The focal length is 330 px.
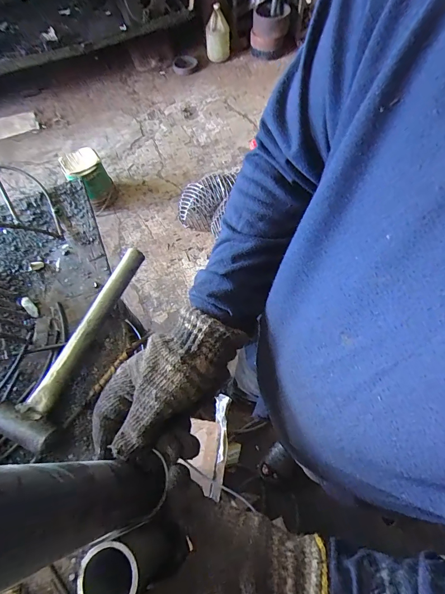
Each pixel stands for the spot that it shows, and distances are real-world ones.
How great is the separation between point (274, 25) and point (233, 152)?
3.144 ft

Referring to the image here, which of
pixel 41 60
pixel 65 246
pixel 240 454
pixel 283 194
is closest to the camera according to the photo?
pixel 283 194

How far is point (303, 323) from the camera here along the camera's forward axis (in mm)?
262

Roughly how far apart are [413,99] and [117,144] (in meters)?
1.90

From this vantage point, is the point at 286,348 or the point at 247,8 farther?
the point at 247,8

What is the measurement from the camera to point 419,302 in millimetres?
181

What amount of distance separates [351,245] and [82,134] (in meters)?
2.05

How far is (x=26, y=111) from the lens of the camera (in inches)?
74.09

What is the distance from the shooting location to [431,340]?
178 mm

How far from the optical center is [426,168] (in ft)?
0.53

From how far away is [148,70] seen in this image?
2.01 meters

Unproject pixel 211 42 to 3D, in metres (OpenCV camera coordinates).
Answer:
(-0.066, -1.546, 2.002)

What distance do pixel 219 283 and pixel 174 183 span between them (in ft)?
5.05

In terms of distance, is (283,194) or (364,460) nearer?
(364,460)

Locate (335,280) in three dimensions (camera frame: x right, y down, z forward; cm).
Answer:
(7.9, -1.2, 23.0)

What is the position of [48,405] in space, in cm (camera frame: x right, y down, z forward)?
(-18.2, 11.3, 34.3)

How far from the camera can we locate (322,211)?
21.9cm

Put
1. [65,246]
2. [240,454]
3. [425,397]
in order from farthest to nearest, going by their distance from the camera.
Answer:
[240,454] > [65,246] > [425,397]

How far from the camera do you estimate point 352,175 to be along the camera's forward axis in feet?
0.65

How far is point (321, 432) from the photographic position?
257 millimetres

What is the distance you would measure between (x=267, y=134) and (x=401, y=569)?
1.180 feet

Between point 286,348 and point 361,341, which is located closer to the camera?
point 361,341

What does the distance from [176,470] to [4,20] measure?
2282 mm
